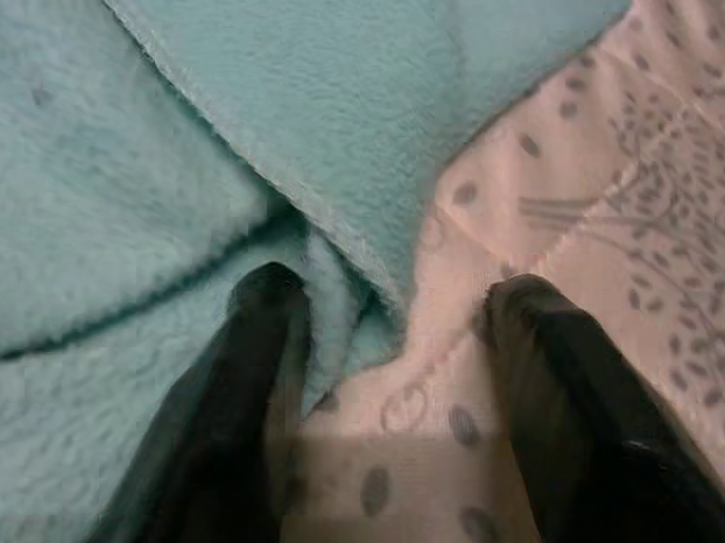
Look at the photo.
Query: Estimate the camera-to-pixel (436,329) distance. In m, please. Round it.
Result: Roughly 0.09 meters from the viewpoint.
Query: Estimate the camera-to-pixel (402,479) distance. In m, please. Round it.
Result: Roughly 0.08 meters from the viewpoint.
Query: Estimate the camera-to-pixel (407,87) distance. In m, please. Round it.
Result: Roughly 0.11 meters from the viewpoint.
